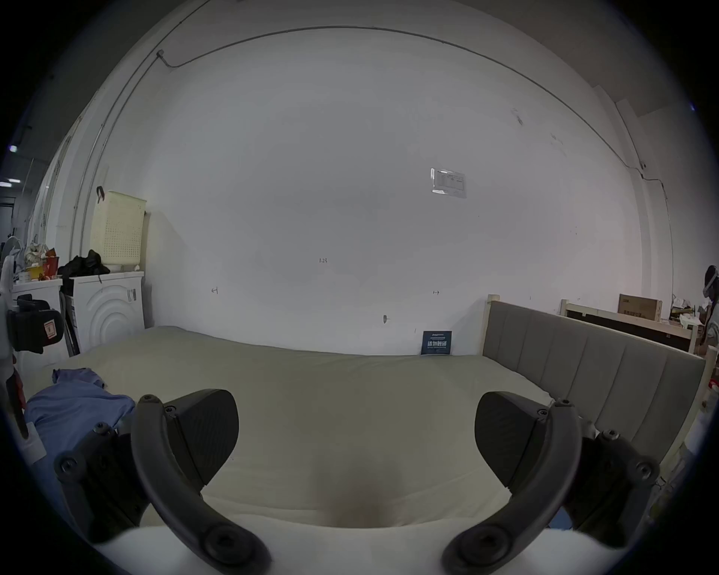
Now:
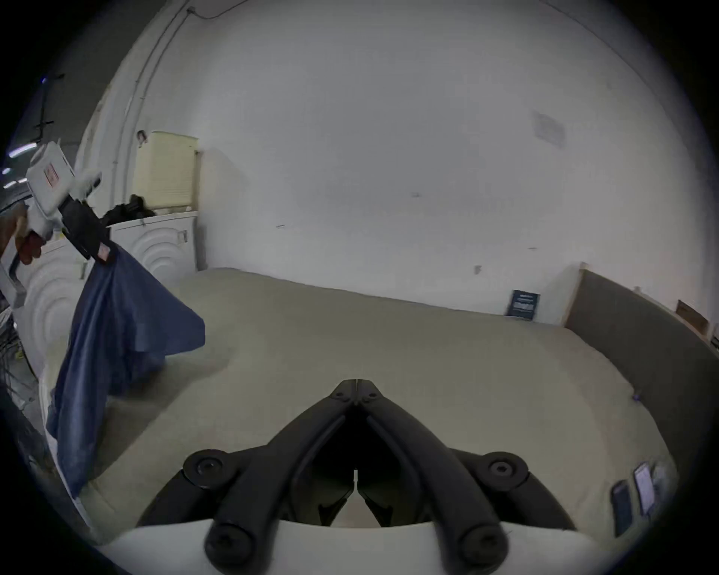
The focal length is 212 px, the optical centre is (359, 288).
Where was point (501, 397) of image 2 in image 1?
[389, 425]
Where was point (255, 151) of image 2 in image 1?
[194, 220]
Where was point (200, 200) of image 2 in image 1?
[147, 260]
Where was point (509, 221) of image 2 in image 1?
[410, 272]
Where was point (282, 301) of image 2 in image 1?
[216, 357]
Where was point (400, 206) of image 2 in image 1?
[311, 271]
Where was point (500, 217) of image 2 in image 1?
[401, 270]
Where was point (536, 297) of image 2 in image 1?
[448, 333]
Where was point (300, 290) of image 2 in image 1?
[232, 347]
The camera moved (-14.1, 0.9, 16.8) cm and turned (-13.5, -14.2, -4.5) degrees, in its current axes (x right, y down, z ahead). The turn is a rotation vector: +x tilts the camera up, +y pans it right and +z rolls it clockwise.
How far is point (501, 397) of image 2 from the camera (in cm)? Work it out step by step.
Match in image 1: (389, 425)
Lens distortion: too large to triangulate
Depth ≈ 38.3 cm
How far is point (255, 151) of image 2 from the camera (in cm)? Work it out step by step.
Match in image 1: (194, 220)
Lens distortion: too large to triangulate
Depth ≈ 90.8 cm
